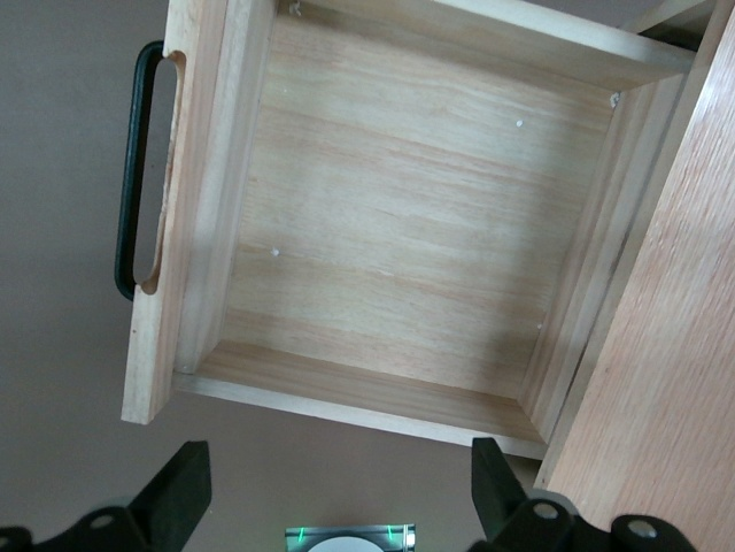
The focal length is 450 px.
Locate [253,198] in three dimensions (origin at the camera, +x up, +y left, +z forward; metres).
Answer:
(0.065, 0.090, 0.342)

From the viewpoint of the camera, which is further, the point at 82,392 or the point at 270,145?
the point at 82,392

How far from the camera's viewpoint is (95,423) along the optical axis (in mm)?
612

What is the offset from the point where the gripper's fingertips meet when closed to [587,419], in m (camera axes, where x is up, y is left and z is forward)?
(-0.029, -0.141, 0.101)

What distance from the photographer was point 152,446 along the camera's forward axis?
2.049 ft

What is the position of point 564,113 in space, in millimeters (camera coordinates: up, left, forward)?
(128, -146, 334)

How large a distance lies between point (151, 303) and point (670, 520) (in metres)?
0.351

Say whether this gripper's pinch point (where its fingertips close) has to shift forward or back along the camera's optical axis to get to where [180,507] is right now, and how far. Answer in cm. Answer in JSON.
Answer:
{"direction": "back", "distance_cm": 3.9}

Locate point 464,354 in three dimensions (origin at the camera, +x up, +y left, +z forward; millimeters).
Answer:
(-62, -80, 382)

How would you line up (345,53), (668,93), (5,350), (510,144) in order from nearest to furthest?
(668,93), (345,53), (510,144), (5,350)

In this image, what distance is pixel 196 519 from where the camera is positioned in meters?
0.134

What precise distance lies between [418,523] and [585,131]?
23.26 inches

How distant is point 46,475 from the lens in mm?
628

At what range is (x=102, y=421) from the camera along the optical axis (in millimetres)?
612

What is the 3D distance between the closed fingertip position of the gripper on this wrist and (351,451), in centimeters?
51.0

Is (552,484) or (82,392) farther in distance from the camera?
(82,392)

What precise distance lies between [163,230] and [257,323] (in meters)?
0.133

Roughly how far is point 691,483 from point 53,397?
2.330ft

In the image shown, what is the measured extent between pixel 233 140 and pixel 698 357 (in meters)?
0.310

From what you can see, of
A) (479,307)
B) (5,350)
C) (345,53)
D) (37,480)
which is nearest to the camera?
(345,53)

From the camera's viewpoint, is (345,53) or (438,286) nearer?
(345,53)

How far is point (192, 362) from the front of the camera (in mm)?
304

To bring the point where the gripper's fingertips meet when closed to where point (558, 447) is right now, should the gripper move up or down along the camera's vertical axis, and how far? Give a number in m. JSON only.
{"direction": "down", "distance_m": 0.050}

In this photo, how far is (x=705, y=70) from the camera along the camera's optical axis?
22.3 centimetres

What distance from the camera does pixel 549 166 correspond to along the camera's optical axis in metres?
0.344

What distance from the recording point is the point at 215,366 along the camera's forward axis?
324 millimetres

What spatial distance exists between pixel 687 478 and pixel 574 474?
72mm
